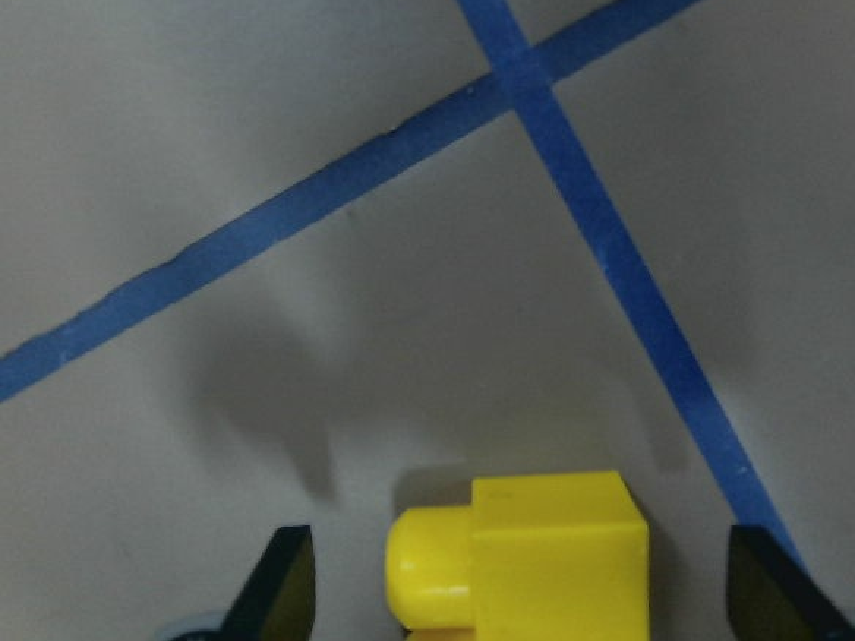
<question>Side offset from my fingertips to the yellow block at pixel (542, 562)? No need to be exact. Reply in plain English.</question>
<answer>Should be 3 mm to the right.</answer>
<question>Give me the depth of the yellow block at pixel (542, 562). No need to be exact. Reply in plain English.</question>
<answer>Estimated at 146 mm.</answer>
